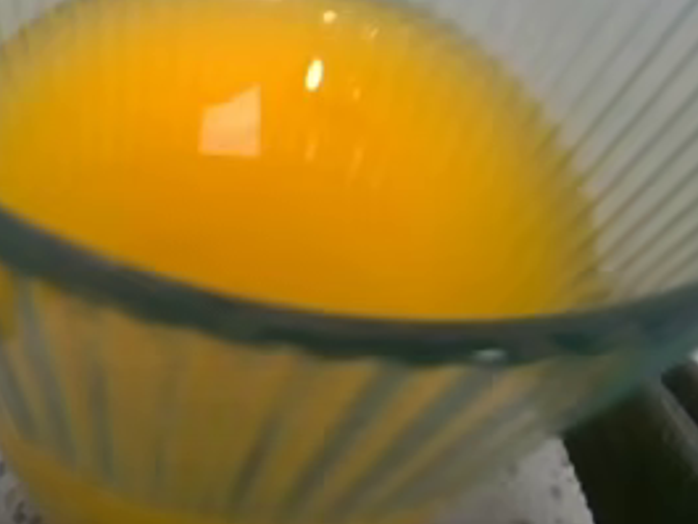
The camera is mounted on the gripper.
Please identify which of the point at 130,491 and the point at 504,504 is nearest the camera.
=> Comparing how far the point at 130,491 and the point at 504,504 are from the camera, the nearer is the point at 130,491.
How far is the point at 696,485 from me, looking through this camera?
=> Seen from the camera, the point at 696,485 lies at a depth of 94 millimeters.
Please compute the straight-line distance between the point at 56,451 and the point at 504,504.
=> The real-world distance between the point at 56,451 and the point at 504,504 is approximately 104 millimeters.
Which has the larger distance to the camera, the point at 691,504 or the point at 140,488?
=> Of the point at 691,504 and the point at 140,488, the camera is farther from the point at 691,504.
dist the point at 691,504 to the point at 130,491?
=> The straight-line distance between the point at 691,504 and the point at 130,491 is 58 millimeters.
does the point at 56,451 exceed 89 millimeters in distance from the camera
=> no
